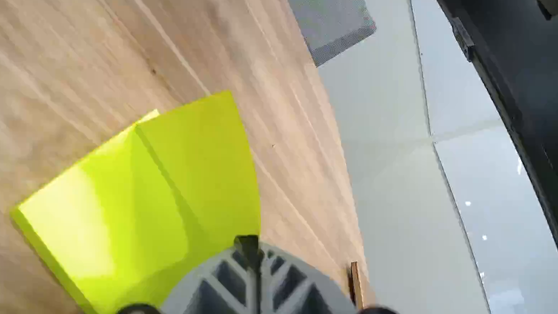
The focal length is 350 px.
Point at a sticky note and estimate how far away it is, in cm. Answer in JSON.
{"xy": [201, 163], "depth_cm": 13.0}
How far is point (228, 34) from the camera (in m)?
0.292
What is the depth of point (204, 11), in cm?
25.5
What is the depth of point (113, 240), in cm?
10.8
